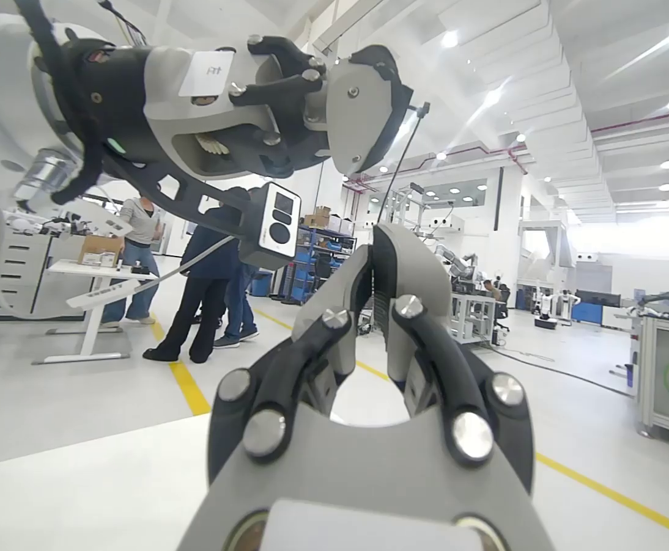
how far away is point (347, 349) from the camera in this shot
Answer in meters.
0.1 meters.
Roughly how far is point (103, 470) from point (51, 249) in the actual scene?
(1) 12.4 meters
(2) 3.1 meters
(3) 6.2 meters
2
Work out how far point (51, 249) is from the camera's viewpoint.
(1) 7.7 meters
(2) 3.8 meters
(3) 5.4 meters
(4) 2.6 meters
4
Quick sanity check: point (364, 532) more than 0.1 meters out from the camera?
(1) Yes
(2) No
2
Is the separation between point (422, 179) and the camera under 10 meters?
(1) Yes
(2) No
1
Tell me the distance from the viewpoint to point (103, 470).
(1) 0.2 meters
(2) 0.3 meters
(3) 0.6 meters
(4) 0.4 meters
4
